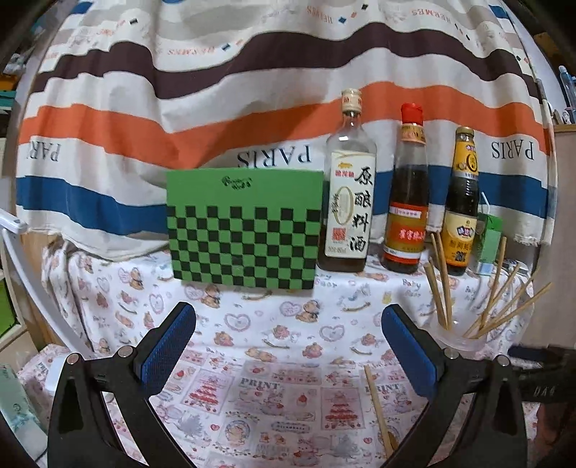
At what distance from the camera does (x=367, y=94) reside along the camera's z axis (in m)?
0.26

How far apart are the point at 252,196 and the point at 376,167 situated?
0.620 ft

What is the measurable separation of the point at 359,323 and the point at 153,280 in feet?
0.99

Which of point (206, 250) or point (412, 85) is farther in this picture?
point (412, 85)

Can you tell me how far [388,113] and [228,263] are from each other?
0.993ft

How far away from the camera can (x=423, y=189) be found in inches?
10.52

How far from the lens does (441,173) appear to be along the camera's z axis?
279 mm

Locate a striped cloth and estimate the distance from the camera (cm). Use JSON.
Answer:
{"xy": [252, 90], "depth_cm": 24.6}

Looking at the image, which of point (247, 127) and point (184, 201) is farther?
point (247, 127)

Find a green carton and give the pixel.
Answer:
[490, 245]

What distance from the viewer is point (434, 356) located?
0.06 meters

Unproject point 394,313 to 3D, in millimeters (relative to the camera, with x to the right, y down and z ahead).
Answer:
(53, 36, 95)

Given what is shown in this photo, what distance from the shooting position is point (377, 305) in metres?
0.27

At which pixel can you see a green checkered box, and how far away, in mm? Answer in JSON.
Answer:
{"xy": [245, 230], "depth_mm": 230}

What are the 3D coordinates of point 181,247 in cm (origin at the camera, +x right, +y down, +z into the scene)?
(-12.2, 0.8, 23.8)

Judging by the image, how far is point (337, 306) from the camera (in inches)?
10.93

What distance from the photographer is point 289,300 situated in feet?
0.90

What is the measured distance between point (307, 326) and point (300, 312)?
27 millimetres

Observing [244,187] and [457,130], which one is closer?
[244,187]

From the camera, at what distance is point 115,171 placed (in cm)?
24.1
